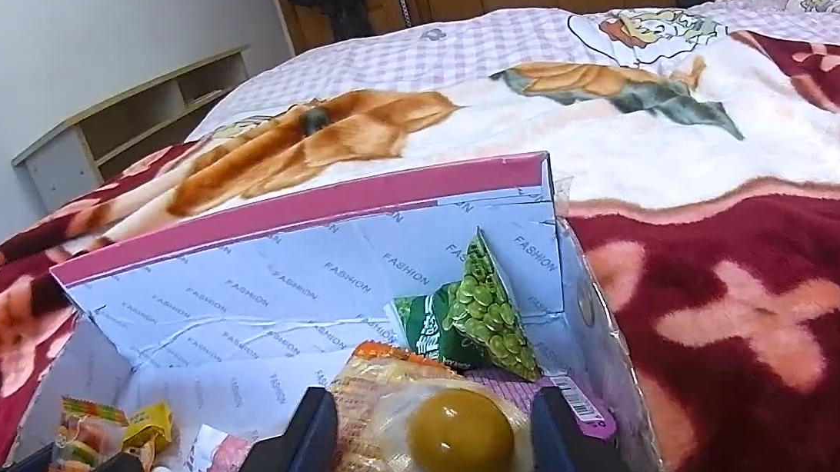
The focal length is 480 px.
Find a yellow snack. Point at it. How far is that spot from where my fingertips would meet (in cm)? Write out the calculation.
Where the fingertips would meet: pixel (440, 407), depth ≈ 12.9 cm
Yellow snack: pixel (463, 444), depth ≈ 11.1 cm
Ahead = object depth − fingertip depth = 11.1 − 12.9 = -1.8 cm
Right of the fingertips ≈ 0.5 cm
Down from the fingertips ≈ 0.5 cm
Total distance = √(ahead² + right² + down²) = √((-1.8)² + 0.5² + 0.5²) = 1.9 cm
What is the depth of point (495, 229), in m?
0.179
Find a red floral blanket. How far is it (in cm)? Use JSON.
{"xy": [839, 347], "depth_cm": 12.9}
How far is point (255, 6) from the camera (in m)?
2.631
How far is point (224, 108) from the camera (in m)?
0.911
